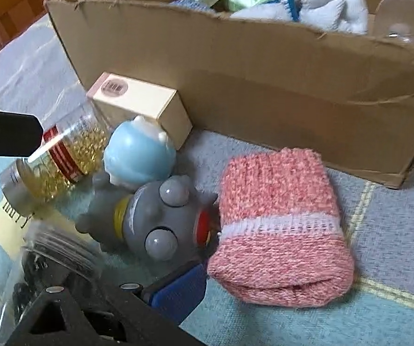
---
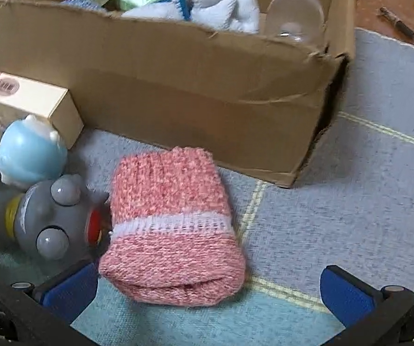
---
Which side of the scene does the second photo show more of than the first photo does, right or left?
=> right
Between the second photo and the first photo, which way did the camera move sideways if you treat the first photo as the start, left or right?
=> right
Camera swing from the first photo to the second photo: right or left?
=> right
